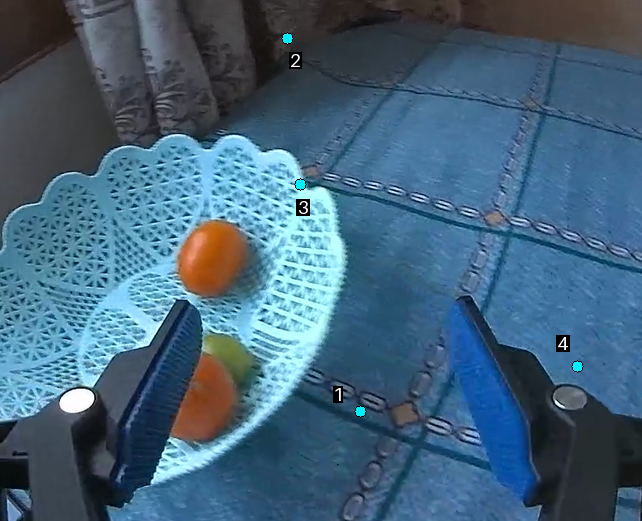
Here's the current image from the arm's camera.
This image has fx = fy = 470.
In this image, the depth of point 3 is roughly 24 centimetres.
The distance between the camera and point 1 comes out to 21 centimetres.
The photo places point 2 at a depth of 43 centimetres.
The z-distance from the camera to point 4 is 20 centimetres.
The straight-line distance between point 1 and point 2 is 37 centimetres.
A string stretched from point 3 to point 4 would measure 17 centimetres.
